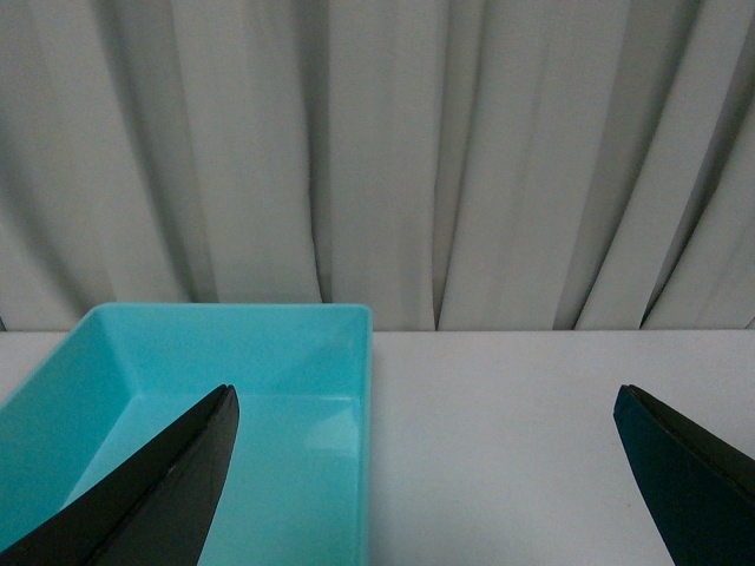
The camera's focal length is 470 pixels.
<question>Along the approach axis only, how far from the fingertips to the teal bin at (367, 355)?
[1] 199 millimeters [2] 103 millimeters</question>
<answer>1</answer>
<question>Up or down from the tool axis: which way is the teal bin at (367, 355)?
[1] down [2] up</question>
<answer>1</answer>
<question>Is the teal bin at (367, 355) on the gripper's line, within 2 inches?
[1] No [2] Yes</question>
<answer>1</answer>
